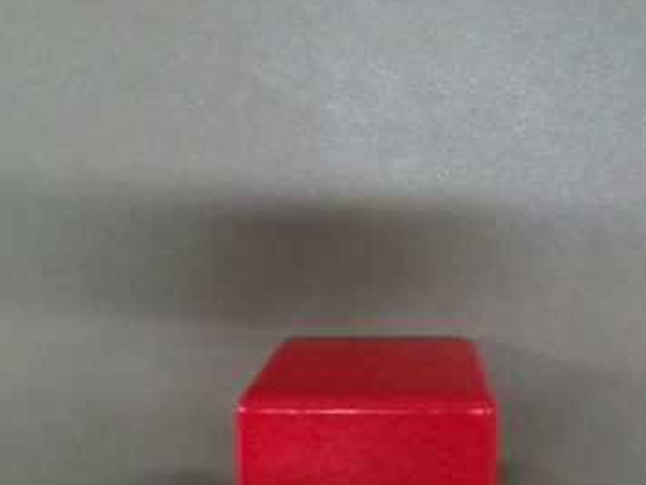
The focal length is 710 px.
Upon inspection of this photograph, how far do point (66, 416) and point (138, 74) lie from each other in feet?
0.28

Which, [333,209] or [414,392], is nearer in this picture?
[414,392]

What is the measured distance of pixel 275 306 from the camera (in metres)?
0.18

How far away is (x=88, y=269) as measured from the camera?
180 mm

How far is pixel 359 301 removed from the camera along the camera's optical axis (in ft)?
0.57

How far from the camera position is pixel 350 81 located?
0.555 ft

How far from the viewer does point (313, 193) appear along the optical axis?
173 millimetres

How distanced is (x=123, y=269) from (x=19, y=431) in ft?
0.16

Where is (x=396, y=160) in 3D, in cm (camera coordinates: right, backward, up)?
(1.8, -17.0, 2.0)

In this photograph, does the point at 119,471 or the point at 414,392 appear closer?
the point at 414,392

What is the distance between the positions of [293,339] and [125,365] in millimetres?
43

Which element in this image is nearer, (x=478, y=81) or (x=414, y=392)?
(x=414, y=392)

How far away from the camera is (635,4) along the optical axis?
161mm

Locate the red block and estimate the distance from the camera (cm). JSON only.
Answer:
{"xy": [365, 484], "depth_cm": 13.6}

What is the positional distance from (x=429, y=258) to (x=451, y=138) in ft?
0.10

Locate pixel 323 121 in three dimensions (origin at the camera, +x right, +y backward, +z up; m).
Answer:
(0.000, -0.171, 0.029)

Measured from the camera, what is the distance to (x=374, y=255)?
6.82 inches

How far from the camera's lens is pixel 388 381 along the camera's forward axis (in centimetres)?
14.5
